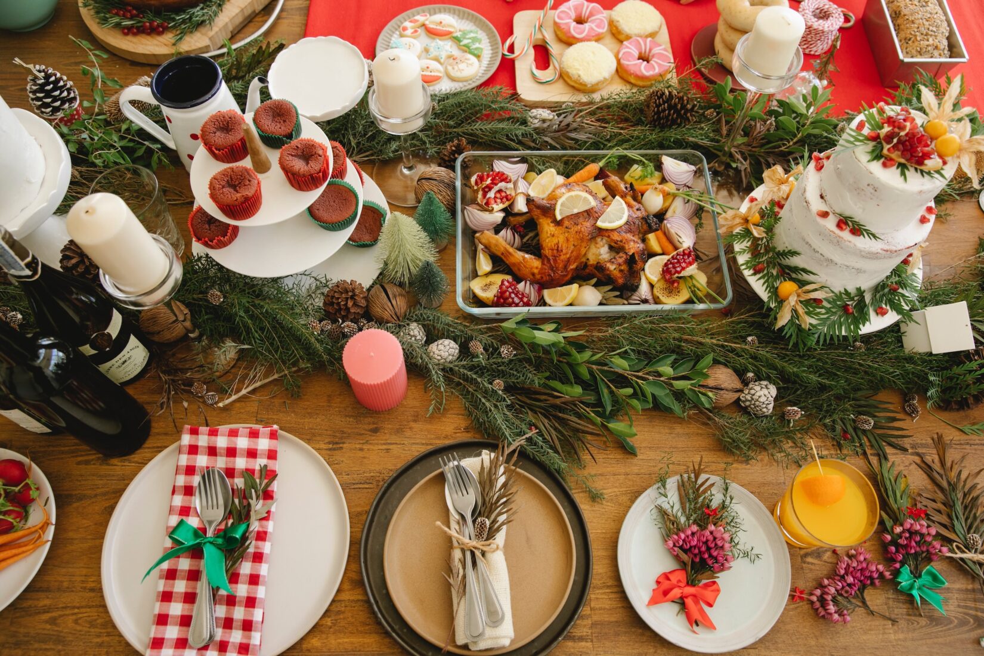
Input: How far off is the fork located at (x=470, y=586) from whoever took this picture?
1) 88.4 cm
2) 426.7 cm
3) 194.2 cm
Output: 1) 88.4 cm
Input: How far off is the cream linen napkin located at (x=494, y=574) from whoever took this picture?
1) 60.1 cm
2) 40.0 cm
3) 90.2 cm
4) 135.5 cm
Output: 3) 90.2 cm
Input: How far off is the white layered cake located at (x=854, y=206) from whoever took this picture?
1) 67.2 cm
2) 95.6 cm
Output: 2) 95.6 cm
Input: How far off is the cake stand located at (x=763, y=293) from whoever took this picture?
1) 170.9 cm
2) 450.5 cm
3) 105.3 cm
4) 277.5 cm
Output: 3) 105.3 cm
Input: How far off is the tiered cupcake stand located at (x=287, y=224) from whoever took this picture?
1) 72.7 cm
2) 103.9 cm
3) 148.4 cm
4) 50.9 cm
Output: 2) 103.9 cm
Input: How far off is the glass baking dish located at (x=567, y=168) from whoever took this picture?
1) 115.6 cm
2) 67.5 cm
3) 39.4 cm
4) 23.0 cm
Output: 1) 115.6 cm
